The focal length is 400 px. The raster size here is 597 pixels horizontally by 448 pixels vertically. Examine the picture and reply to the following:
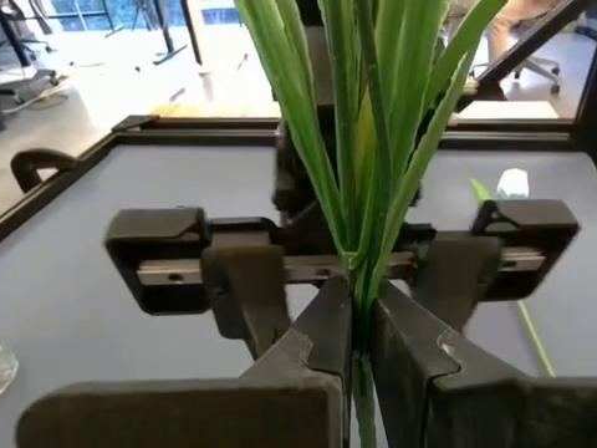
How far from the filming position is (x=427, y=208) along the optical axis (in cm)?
47.9

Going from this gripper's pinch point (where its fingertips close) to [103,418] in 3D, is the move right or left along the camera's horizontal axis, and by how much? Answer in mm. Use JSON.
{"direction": "left", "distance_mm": 34}

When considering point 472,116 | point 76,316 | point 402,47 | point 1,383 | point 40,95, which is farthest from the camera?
point 40,95

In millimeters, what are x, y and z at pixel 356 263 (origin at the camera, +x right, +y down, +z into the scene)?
(15, 10, 104)

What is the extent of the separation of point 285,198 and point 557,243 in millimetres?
113

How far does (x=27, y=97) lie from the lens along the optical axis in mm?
3660

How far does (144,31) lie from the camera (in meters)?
4.660

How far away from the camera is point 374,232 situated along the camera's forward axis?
10.4 centimetres

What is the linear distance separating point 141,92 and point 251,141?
130.96 inches

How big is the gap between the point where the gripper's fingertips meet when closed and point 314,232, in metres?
0.060

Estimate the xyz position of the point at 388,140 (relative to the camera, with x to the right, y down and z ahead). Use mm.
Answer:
(22, -21, 98)

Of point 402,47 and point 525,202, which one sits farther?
point 525,202

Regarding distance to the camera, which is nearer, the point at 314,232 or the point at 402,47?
the point at 402,47

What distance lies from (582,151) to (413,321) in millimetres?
610

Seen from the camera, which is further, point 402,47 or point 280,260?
point 280,260

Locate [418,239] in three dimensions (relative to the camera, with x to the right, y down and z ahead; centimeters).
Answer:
(4.9, 0.6, 16.0)

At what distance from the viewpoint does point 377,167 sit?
10.1 centimetres

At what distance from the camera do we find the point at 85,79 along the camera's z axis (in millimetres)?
4002

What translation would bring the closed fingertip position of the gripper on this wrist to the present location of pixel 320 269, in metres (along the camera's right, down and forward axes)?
(-0.008, -0.002, 0.052)

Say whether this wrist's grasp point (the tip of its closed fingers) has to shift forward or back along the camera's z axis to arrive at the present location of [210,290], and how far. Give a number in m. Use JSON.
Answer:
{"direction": "forward", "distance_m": 0.039}

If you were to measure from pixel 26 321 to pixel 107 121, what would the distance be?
3096mm

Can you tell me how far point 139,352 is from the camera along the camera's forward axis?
0.358 metres

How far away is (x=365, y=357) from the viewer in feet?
0.308

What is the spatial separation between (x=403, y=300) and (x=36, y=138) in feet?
11.531

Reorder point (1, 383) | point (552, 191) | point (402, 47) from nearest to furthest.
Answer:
1. point (402, 47)
2. point (1, 383)
3. point (552, 191)

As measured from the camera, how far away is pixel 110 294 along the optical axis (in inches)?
16.58

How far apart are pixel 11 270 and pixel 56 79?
4.195 m
